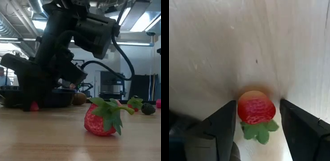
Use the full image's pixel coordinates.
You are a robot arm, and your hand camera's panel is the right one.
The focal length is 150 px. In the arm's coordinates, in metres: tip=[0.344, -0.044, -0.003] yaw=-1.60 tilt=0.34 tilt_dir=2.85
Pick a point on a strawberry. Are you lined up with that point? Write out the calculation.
Strawberry: at (256, 107)
Going straight down, the gripper lands at: (259, 107)
Offset right in the picture ≈ -0.002 m
Offset up in the picture ≈ 0.013 m
Picture right, in the arm's axes = (cos(yaw), sin(yaw)) = (cos(-1.60), sin(-1.60)) = (-0.029, -1.000)
Picture up, in the arm's axes = (-sin(yaw), cos(yaw)) = (1.000, -0.029)
Move = offset right × picture right + offset up × picture up = -0.002 × (-0.029, -1.000) + 0.013 × (1.000, -0.029) = (0.013, 0.002) m
New position = tip + move = (0.344, -0.044) + (0.013, 0.002) = (0.357, -0.042) m
Distance to move = √(0.013² + 0.002²) = 0.013 m
Lined up (within 0.02 m)? 0.013 < 0.02, so yes
